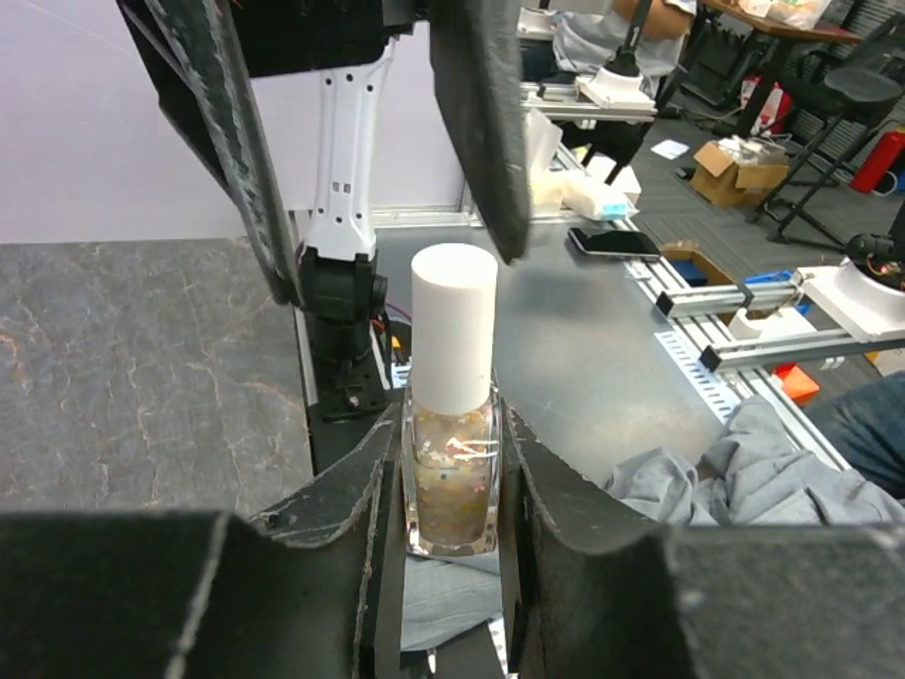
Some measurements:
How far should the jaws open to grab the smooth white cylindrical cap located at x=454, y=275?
1.4 centimetres
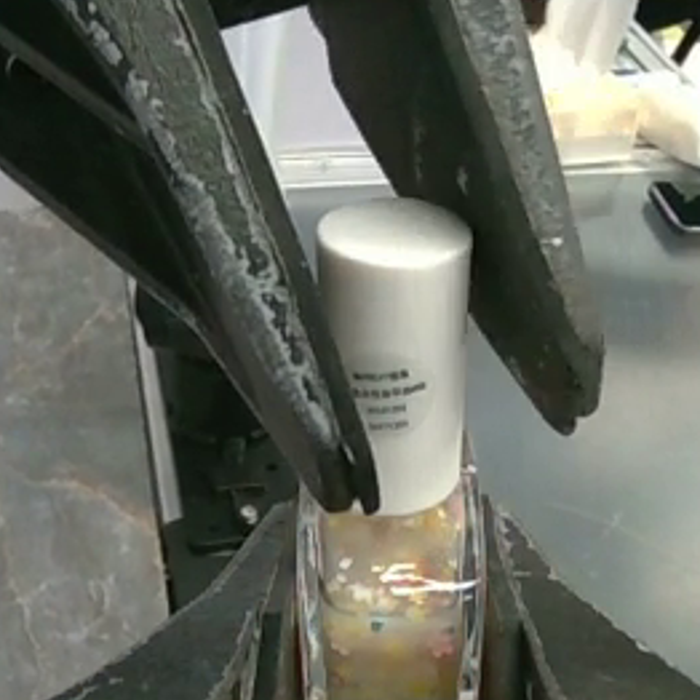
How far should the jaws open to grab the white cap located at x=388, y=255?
1.2 centimetres
